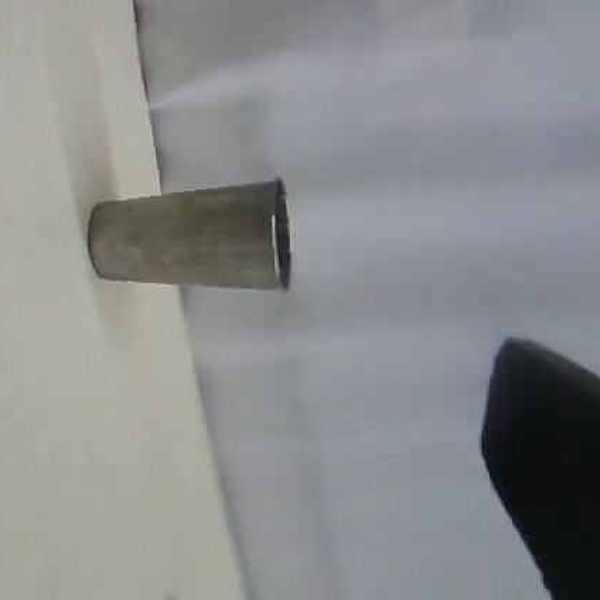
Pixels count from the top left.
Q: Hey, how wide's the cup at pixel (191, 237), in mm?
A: A gripper closing on the cup at pixel (191, 237) needs an opening of about 72 mm.
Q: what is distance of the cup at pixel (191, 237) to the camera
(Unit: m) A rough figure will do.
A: The camera is separated from the cup at pixel (191, 237) by 0.51 m.
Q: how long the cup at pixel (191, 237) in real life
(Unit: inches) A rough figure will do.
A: The true length of the cup at pixel (191, 237), not its pixel size, is 6 in.
